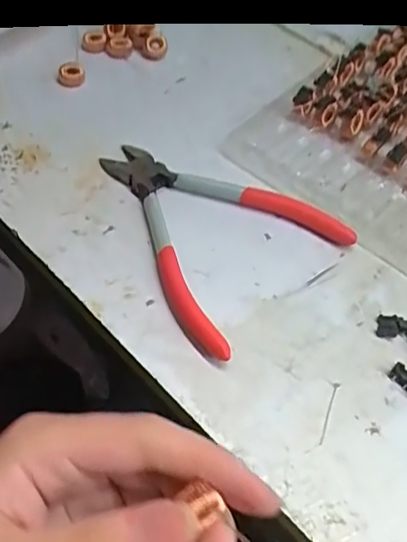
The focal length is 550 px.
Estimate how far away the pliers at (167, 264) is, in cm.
32.3
